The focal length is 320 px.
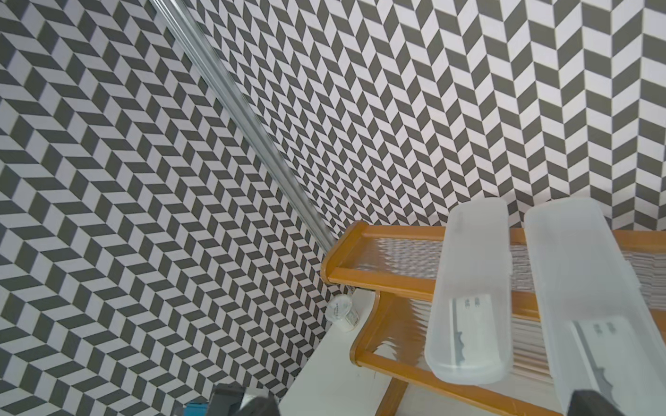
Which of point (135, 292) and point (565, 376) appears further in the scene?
point (135, 292)

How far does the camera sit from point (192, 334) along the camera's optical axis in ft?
2.246

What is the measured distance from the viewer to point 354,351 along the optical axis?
1.578 feet

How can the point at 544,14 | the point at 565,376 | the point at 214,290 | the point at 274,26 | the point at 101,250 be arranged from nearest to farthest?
the point at 565,376
the point at 544,14
the point at 274,26
the point at 101,250
the point at 214,290

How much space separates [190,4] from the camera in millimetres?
611

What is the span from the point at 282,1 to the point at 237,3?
0.096 m

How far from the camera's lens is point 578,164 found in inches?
13.42

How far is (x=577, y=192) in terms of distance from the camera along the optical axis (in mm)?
361

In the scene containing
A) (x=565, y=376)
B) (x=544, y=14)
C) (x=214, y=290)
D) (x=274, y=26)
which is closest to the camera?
(x=565, y=376)

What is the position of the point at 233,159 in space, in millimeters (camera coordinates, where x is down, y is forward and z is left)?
(-96, 740, 203)

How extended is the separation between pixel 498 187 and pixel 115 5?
67.1 centimetres

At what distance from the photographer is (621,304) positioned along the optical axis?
0.200 meters

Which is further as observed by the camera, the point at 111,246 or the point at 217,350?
the point at 217,350

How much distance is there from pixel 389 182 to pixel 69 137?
0.499 meters

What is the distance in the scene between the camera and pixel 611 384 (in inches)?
6.47

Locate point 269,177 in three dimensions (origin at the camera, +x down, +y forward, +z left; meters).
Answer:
(-0.066, 0.800, 0.139)

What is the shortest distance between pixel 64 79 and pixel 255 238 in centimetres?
39.0

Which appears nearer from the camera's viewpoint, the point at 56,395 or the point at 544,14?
the point at 544,14

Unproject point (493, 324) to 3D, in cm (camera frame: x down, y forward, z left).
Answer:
(8.7, 23.2, -12.9)

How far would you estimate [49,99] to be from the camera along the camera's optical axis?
1.824 feet

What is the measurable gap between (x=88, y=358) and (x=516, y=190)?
0.714 metres

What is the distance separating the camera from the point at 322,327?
0.886 metres

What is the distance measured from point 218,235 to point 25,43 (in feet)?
1.217
